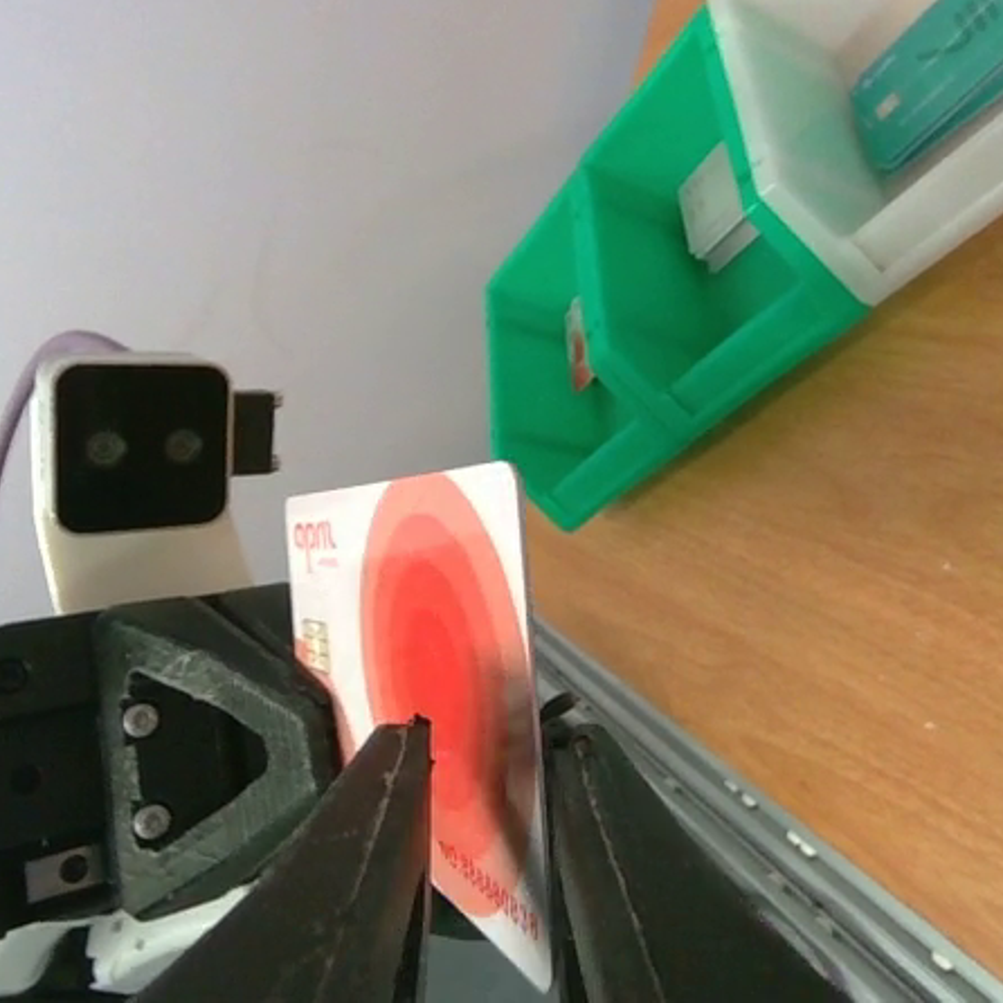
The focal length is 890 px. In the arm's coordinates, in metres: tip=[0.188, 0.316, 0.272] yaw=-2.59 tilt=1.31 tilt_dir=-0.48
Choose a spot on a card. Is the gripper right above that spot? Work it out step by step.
Card: at (426, 621)
Going straight down, the gripper lands at: (489, 770)
Error right in the image ~ -0.015 m
Error up in the image ~ 0.021 m
Image right, in the arm's axes = (cos(yaw), sin(yaw)) = (cos(-2.59), sin(-2.59)) = (-0.852, -0.524)
Image up, in the arm's axes = (-sin(yaw), cos(yaw)) = (0.524, -0.852)
Move = error right * image right + error up * image up = -0.015 * (-0.852, -0.524) + 0.021 * (0.524, -0.852) = (0.024, -0.010) m
Target = tip + move = (0.188, 0.316) + (0.024, -0.010) = (0.212, 0.306) m
Length of the move = sqrt(0.024**2 + (-0.010)**2) = 0.026 m
Lined up (within 0.02 m)? 0.026 >= 0.02, so no
